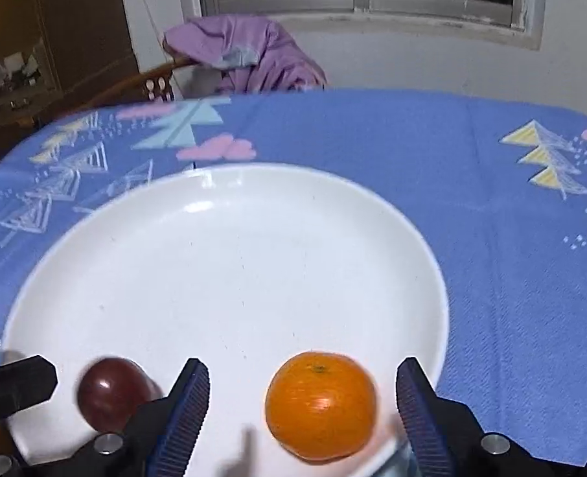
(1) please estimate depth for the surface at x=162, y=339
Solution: The distance between the lens and the surface at x=162, y=339 is 22.2 cm.
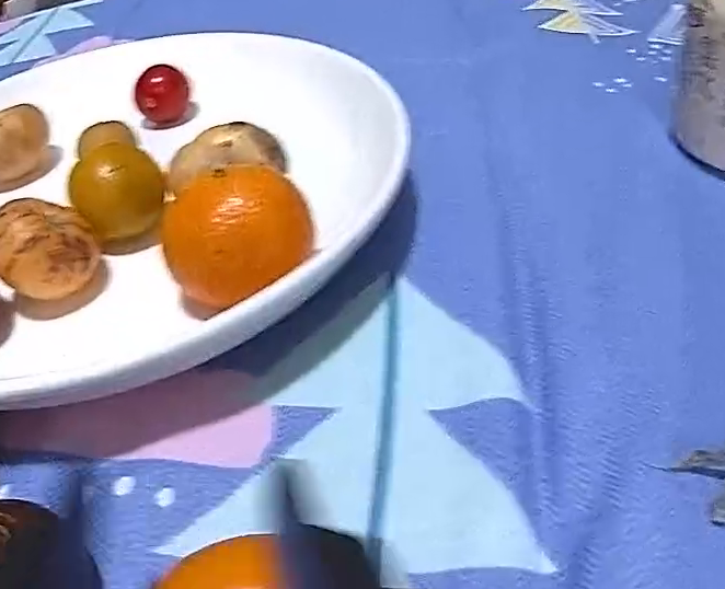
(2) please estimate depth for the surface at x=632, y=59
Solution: The distance between the lens and the surface at x=632, y=59 is 36.9 cm.
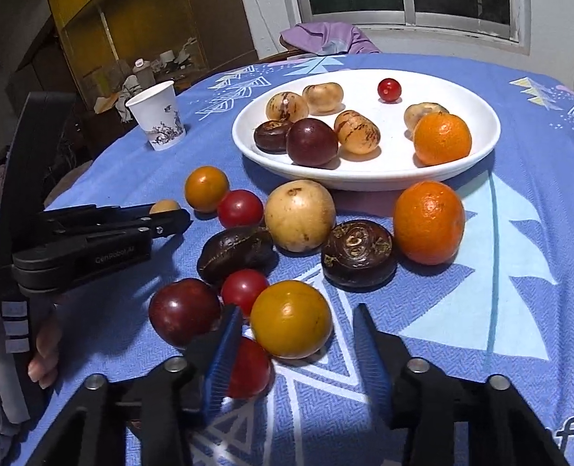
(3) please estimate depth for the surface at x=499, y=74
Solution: The distance between the lens and the surface at x=499, y=74 is 35.7 cm.
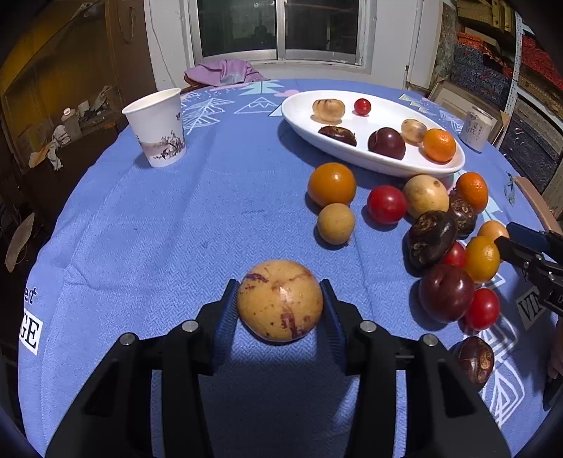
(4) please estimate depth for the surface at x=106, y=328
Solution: The distance between the lens and the surface at x=106, y=328 is 10.4 cm.
